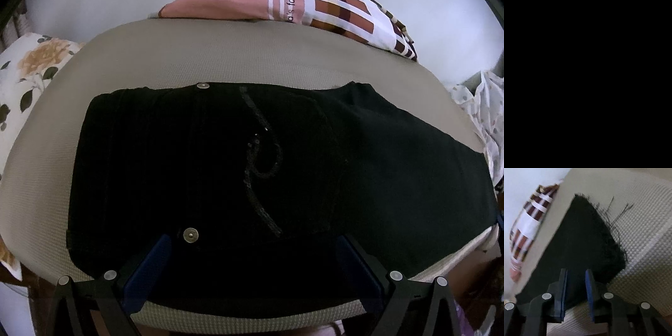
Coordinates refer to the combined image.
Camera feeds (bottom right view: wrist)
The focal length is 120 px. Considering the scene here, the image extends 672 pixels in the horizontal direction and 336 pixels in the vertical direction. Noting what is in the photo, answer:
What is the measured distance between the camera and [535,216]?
565 millimetres

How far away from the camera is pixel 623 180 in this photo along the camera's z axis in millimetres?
154

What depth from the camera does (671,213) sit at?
8.7cm

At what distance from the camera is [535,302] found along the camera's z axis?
0.234 ft

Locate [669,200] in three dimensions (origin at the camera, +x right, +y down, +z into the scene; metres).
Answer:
(0.079, -0.046, 0.090)

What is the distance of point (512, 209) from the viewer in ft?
2.14

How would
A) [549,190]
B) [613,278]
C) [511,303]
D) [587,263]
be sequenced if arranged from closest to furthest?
[511,303]
[613,278]
[587,263]
[549,190]

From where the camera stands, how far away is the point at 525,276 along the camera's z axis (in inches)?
20.58

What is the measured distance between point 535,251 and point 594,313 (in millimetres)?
474

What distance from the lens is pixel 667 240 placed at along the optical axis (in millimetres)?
85

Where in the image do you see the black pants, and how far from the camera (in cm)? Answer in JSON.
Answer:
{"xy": [582, 228], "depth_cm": 17.9}

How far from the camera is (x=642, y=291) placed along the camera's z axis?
9.7 cm

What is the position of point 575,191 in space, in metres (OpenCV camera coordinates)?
(-0.031, -0.162, 0.305)

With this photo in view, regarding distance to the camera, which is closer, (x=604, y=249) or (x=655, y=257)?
(x=655, y=257)

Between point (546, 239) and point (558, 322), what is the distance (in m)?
0.36

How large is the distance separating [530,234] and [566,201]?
1.162 feet

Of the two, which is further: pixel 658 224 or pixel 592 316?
pixel 658 224

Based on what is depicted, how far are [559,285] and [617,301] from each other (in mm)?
45
